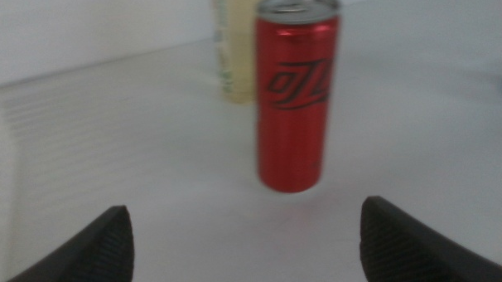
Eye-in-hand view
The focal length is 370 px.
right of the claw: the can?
Yes
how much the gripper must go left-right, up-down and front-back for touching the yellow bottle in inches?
left: 0.1 / up: 0.5 / forward: 11.5
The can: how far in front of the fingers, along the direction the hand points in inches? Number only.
5.2
